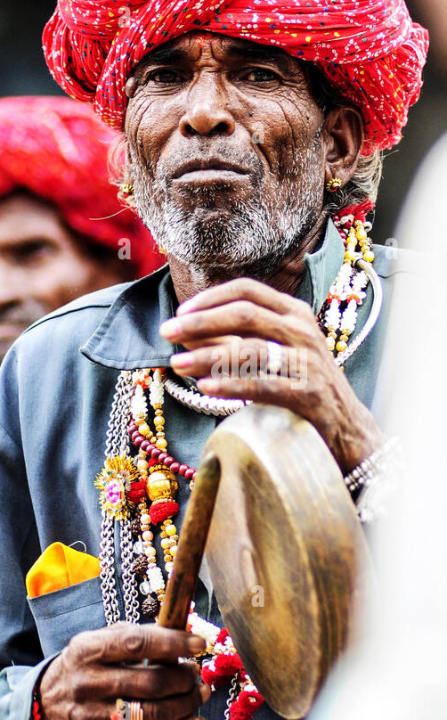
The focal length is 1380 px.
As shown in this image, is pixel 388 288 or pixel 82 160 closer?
pixel 388 288

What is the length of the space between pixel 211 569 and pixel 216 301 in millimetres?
409

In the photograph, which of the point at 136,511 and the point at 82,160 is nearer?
the point at 136,511

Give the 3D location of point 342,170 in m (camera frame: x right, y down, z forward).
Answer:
(0.24, -0.38, 2.80)

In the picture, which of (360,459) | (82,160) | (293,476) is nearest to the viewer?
(293,476)

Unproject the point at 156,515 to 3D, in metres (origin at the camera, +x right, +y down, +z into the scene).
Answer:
(-0.12, 0.28, 2.45)

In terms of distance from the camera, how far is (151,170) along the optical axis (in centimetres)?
265

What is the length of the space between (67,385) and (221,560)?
0.79 metres

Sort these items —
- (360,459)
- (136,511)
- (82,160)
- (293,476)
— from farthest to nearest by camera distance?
1. (82,160)
2. (136,511)
3. (360,459)
4. (293,476)

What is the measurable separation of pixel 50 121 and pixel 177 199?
4.86 feet

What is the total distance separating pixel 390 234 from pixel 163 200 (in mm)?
1298

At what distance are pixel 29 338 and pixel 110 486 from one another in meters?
0.44

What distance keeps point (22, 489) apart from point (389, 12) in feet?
3.80

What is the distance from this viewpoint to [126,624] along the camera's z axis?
2.10m

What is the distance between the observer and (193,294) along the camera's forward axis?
2635 millimetres

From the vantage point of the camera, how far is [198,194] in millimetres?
2553

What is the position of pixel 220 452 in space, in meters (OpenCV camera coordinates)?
(0.00, 0.12, 1.77)

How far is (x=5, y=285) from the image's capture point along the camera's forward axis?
12.7ft

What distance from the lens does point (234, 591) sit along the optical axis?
1951 mm

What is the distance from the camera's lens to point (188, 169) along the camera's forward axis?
2.57 meters

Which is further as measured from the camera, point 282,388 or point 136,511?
point 136,511

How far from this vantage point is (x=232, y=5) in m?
2.54

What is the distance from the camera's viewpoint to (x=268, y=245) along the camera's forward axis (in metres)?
2.57
